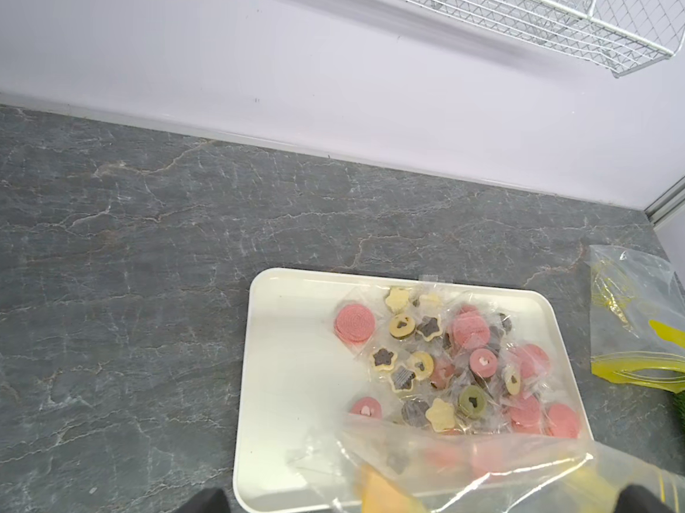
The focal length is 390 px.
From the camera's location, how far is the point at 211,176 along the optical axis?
1.737 ft

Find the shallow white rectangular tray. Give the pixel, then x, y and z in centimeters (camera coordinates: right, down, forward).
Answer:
(284,404), at (-5.3, 13.5, 38.9)

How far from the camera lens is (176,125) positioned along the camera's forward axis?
564 mm

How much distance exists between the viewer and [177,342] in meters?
0.411

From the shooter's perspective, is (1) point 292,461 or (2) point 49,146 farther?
(2) point 49,146

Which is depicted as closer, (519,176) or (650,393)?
(650,393)

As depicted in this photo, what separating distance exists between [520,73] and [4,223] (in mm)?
602

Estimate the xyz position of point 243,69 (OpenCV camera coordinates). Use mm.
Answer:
(-113, -211, 527)

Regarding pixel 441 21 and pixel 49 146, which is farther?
pixel 49 146

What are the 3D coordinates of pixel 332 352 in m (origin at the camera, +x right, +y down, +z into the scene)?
(-0.008, 0.097, 0.427)

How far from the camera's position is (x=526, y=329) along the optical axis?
49.0cm

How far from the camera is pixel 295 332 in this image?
429mm

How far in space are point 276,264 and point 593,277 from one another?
467 mm

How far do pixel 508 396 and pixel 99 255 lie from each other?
446mm

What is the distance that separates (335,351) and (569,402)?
0.295 metres

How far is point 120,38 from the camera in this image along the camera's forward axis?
20.00 inches

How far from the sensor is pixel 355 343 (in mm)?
431

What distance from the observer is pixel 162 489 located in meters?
0.343
